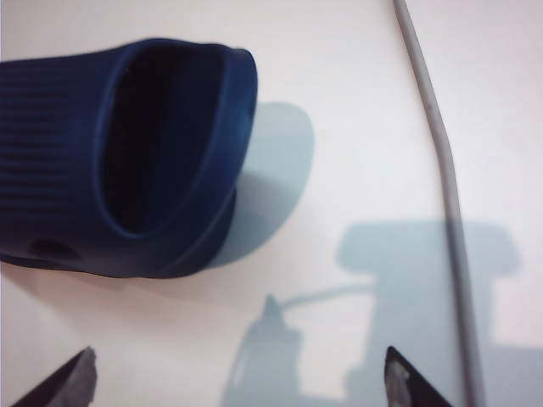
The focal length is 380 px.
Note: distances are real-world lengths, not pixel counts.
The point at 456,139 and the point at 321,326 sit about 12.8 cm from each other.
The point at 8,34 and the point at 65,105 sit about 40.7 cm from each other.
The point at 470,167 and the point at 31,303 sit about 32.3 cm from each other.
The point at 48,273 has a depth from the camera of 30.5 cm.
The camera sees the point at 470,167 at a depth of 20.8 cm.
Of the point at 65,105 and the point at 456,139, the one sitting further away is the point at 456,139.
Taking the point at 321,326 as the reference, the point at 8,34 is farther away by 25.8 cm.
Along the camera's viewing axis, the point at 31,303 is 30.1 cm out.
